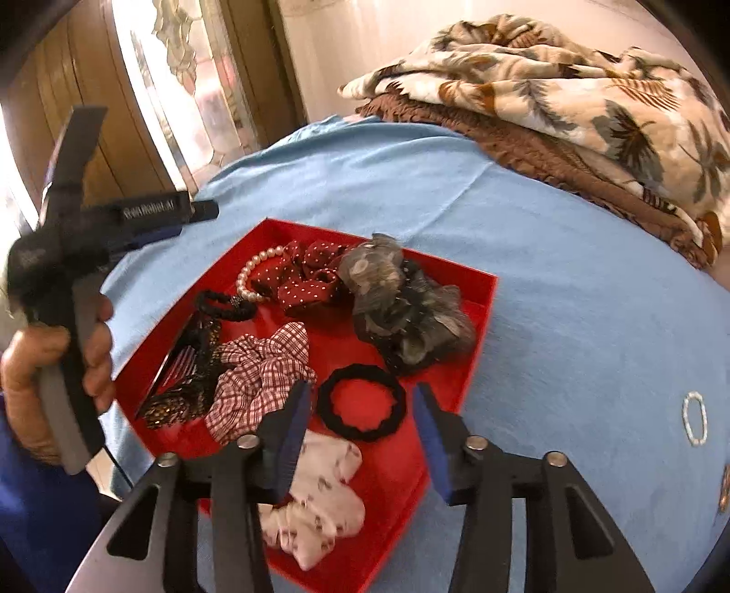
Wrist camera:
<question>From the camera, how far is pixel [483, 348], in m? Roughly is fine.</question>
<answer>The depth is 0.20m.</answer>
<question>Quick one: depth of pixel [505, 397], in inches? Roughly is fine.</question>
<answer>About 7in.</answer>
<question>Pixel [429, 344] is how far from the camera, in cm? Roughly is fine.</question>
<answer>Around 17cm.</answer>
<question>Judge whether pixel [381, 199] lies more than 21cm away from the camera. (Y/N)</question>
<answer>Y</answer>
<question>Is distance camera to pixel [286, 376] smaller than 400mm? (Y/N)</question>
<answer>Y</answer>
